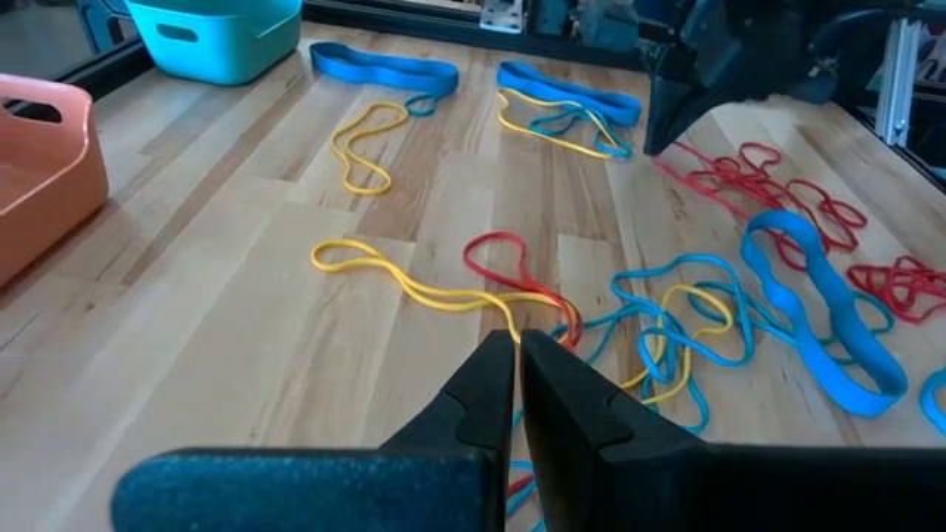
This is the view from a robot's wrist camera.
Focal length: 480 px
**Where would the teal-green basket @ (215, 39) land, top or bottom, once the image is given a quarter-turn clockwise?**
top

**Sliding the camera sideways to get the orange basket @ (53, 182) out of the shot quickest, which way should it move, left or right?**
right

